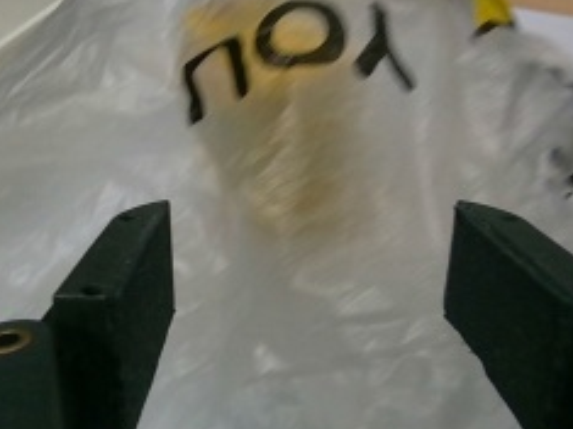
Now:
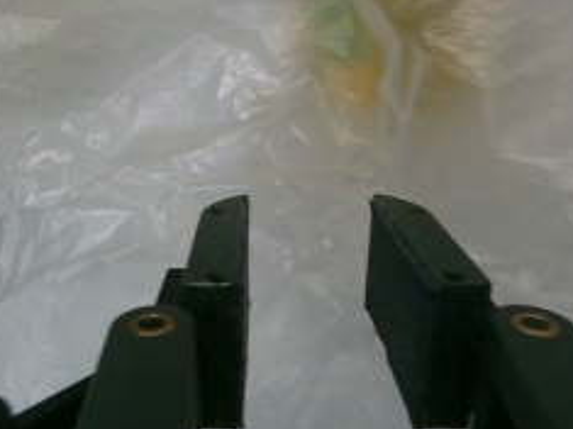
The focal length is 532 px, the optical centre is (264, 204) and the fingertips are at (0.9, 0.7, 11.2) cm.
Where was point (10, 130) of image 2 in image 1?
out of view
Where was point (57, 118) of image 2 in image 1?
out of view
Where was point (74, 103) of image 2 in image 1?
[0, 241]
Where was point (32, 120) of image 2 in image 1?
out of view
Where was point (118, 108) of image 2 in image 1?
[38, 245]
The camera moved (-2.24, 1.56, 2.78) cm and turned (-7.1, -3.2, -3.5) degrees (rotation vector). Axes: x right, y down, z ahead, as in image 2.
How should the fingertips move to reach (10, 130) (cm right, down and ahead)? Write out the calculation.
Match in image 1: out of view, so can't triangulate
Depth by eye ≈ 23.2 cm
Right of the camera = (x - centre x) * depth / focal length = (10 - 264) * 23.2 / 532 = -11.1 cm
Down from the camera = (y - centre y) * depth / focal length = (130 - 204) * 23.2 / 532 = -3.2 cm
From the fingertips = (right, down, depth) - fingertips = (-11.1, -3.2, 23.2) - (0.9, 0.7, 11.2) = (-12.0, -3.9, 12.0) cm
Between the fingers? no
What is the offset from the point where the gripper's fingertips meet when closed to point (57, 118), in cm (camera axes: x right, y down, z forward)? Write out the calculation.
Match in image 1: out of view, so can't triangulate
Depth by eye ≈ 23.4 cm
Right of the camera = (x - centre x) * depth / focal length = (57 - 264) * 23.4 / 532 = -9.1 cm
Down from the camera = (y - centre y) * depth / focal length = (118 - 204) * 23.4 / 532 = -3.8 cm
From the fingertips = (right, down, depth) - fingertips = (-9.1, -3.8, 23.4) - (0.9, 0.7, 11.2) = (-10.0, -4.5, 12.2) cm
Between the fingers? no
